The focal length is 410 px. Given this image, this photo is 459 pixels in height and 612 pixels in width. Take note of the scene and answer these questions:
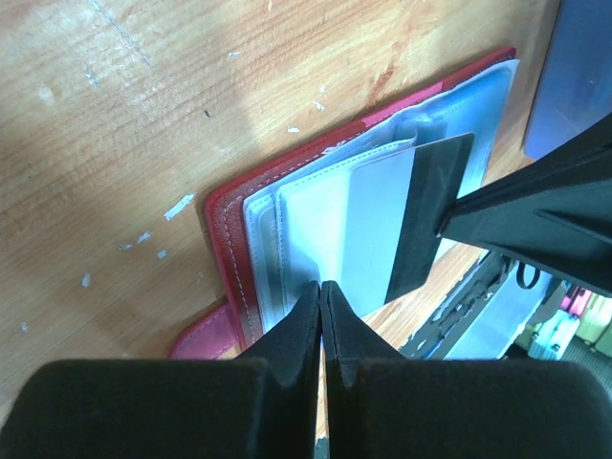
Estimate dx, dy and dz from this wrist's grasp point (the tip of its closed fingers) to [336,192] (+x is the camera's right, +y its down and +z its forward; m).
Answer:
(0.004, -0.032, -0.017)

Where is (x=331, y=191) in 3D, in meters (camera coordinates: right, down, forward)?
(0.008, -0.012, 0.130)

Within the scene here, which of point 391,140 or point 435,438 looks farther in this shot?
point 391,140

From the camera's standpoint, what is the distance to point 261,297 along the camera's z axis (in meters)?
0.133

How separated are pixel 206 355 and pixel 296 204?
5.6 centimetres

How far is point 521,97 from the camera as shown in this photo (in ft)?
0.742

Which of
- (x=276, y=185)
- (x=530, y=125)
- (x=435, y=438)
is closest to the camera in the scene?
(x=435, y=438)

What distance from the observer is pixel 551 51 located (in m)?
0.219

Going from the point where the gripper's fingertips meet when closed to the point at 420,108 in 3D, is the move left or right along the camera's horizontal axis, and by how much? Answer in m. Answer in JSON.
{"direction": "right", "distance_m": 0.035}

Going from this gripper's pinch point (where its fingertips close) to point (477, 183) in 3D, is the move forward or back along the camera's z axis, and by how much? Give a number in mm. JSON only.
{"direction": "forward", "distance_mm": 55}

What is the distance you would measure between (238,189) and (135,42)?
4.2cm

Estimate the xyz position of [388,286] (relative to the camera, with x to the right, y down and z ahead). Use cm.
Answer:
(3.8, 2.6, 18.5)

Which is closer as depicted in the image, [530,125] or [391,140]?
[391,140]

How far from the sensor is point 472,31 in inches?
6.22

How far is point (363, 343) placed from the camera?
0.283 feet

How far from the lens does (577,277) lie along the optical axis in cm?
16.8

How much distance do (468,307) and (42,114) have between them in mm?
361

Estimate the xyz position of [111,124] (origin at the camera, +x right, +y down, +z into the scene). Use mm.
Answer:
(-38, -20, 82)

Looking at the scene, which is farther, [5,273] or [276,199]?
[276,199]

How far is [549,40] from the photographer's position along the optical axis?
21.5 cm

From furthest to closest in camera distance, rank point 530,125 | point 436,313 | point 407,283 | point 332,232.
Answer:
1. point 436,313
2. point 530,125
3. point 407,283
4. point 332,232

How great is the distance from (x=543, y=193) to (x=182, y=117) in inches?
5.08

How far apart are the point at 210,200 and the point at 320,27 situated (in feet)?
0.173

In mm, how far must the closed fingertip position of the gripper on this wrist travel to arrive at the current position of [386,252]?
34

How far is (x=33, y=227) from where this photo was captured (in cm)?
8.1

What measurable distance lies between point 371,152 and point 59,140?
0.089m

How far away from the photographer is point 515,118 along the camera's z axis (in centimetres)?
23.5
